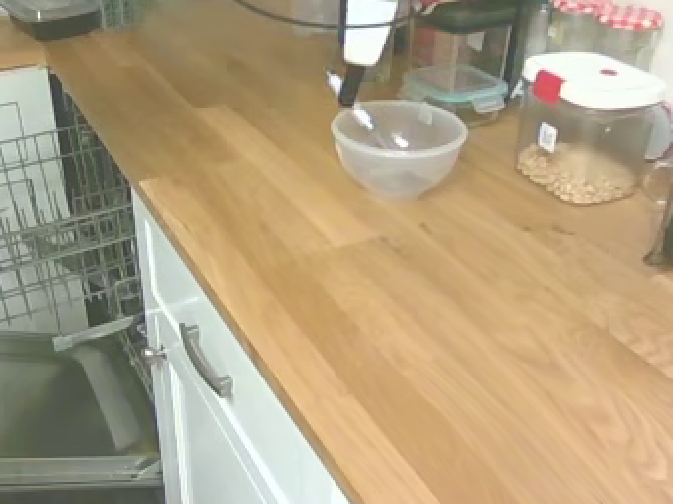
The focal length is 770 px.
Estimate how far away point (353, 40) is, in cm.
81.7
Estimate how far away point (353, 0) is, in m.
0.797
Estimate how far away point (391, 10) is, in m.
0.797
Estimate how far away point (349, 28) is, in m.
0.809
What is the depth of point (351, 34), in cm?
81.2
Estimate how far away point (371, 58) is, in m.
0.828
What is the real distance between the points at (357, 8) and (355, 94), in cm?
14.5
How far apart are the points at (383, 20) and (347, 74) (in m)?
0.110
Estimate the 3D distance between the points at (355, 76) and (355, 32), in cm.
9.5
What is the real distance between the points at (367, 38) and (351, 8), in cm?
3.6
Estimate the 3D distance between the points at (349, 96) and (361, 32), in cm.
12.9
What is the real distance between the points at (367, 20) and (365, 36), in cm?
1.8
